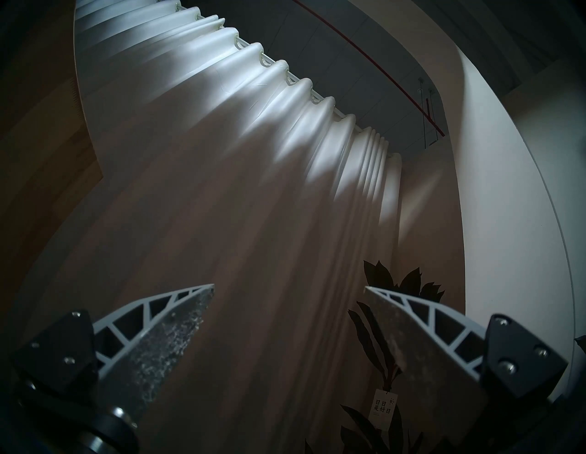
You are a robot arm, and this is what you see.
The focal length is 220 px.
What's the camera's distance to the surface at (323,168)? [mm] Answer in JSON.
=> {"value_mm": 1392}
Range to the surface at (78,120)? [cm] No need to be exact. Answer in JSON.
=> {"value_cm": 19}
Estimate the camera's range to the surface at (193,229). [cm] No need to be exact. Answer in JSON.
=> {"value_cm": 87}
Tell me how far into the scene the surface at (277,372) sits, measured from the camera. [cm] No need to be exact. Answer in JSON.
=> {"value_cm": 79}
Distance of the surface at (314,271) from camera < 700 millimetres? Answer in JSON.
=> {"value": false}
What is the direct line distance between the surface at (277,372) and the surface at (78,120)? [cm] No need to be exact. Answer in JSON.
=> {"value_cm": 91}
